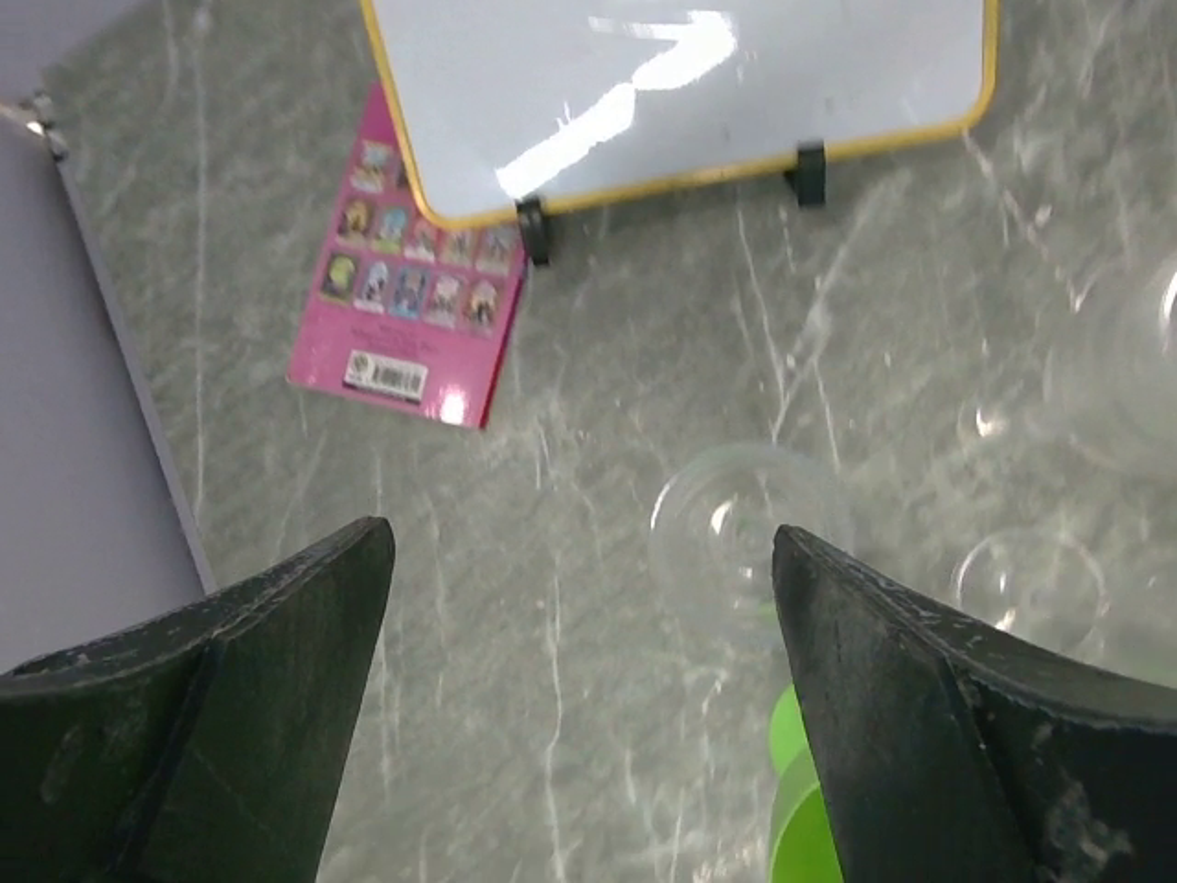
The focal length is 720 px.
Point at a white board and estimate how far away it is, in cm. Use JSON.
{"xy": [565, 102], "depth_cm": 36.6}
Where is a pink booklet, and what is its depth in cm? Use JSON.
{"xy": [411, 311], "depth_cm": 43.0}
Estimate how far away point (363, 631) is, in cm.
13.4
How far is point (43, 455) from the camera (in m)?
0.42
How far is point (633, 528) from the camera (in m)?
0.39
